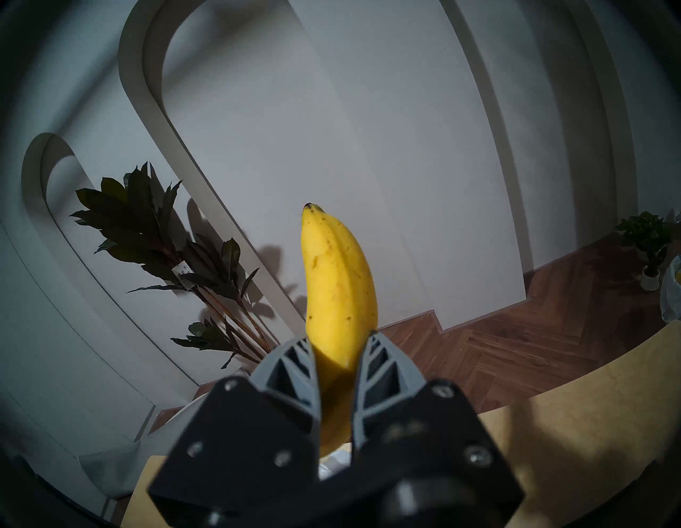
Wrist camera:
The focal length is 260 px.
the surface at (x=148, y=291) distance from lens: 165.9 centimetres
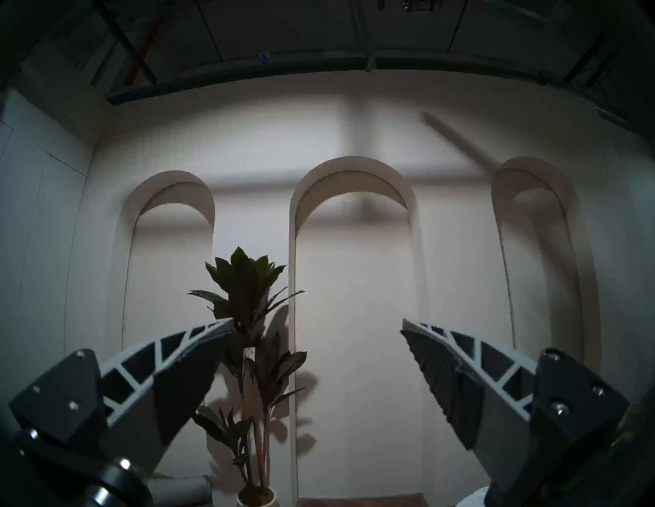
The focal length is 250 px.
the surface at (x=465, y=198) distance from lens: 150.3 centimetres
